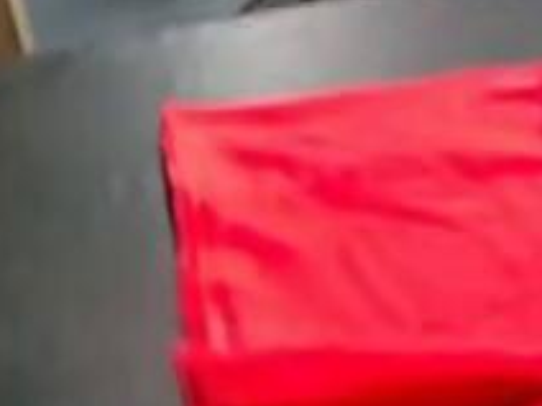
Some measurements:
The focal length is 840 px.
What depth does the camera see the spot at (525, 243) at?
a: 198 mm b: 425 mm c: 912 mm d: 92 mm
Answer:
b: 425 mm
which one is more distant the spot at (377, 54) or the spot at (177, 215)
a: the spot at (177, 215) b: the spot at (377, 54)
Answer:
b: the spot at (377, 54)
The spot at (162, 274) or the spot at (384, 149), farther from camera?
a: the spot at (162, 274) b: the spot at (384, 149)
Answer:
b: the spot at (384, 149)
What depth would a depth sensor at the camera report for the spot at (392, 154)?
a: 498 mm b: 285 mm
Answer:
a: 498 mm
